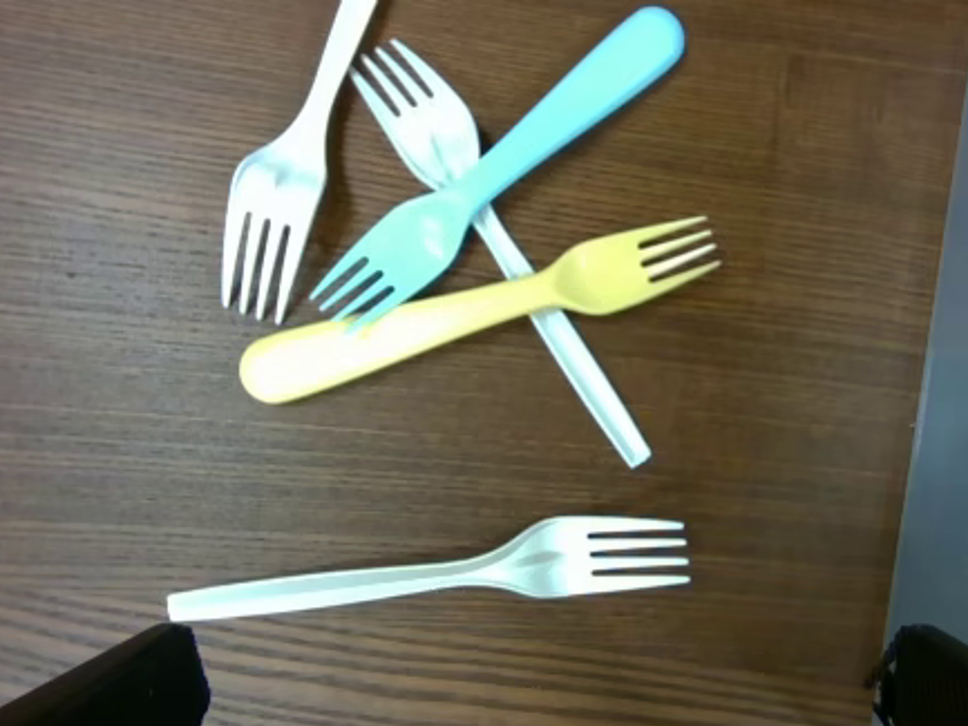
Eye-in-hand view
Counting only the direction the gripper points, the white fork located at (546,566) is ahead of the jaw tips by 12.2 centimetres.
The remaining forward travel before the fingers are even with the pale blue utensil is 15.6 centimetres.
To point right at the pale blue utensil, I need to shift 4.9 centimetres left and 1.0 centimetres up.
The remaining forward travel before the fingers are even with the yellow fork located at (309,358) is 14.5 centimetres.
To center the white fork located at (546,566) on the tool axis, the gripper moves 0.1 centimetres left and 8.2 centimetres down.
